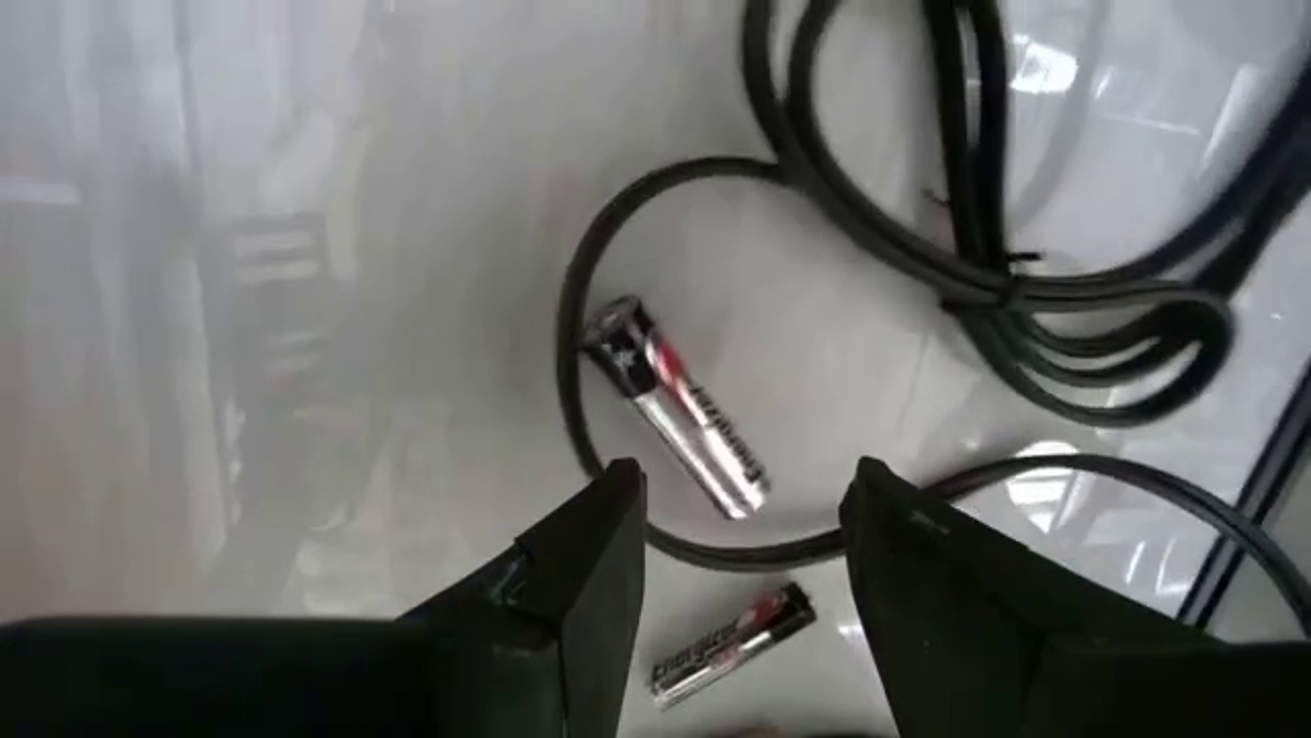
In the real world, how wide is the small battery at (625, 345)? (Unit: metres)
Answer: 0.012 m or so.
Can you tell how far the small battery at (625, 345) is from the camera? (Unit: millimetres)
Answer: Around 122 mm.
